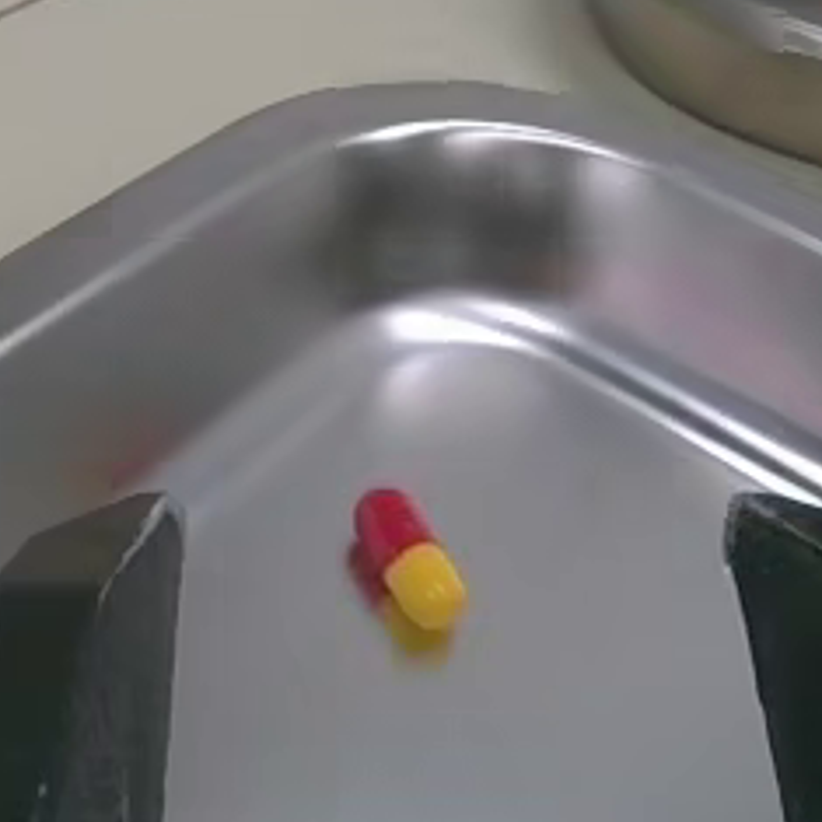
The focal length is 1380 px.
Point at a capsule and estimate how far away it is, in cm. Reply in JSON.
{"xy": [400, 554], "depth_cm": 15.4}
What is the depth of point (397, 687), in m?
0.15
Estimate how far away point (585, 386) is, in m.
0.19
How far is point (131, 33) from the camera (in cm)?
24.0
